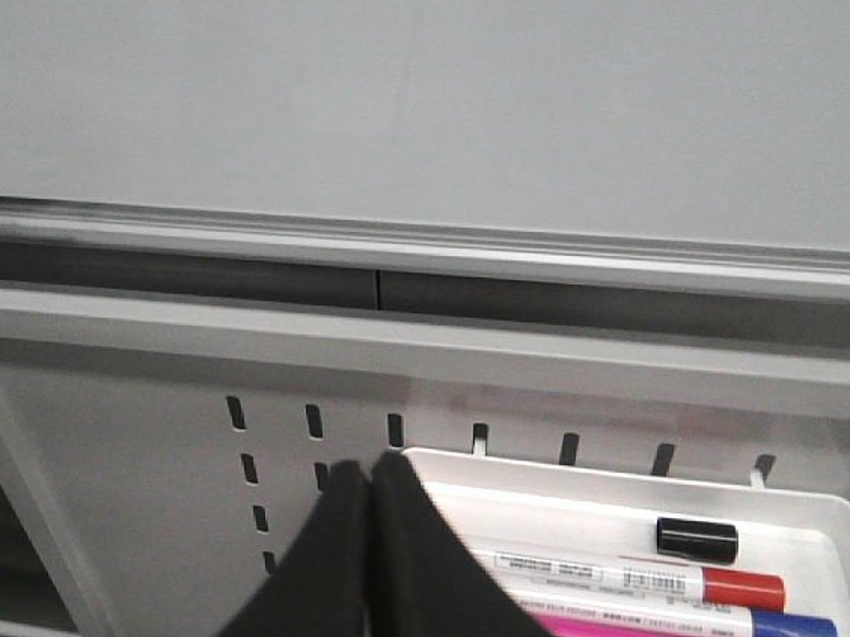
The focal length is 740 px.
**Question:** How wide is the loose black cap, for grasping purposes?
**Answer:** Roughly 1.7 centimetres.

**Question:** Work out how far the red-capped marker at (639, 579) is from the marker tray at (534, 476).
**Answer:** Roughly 6.1 centimetres.

